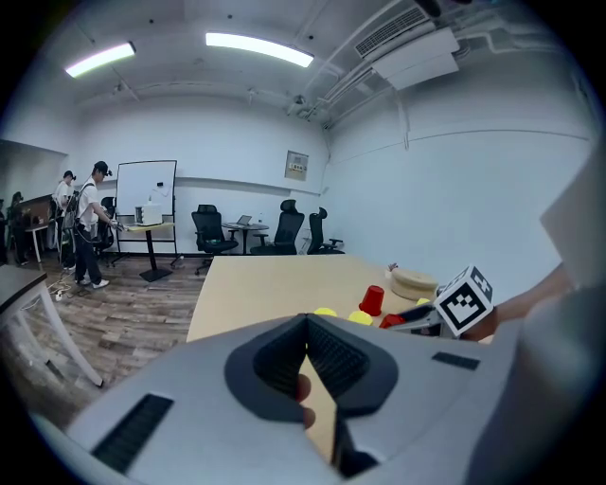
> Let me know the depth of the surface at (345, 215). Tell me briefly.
243 centimetres from the camera.
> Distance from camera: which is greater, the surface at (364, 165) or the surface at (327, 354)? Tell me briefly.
The farther one is the surface at (364, 165).
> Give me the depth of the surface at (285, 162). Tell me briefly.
The depth is 255 centimetres.
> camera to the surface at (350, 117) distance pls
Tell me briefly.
I'd estimate 211 centimetres.
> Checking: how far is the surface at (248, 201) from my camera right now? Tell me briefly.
It's 254 centimetres away.
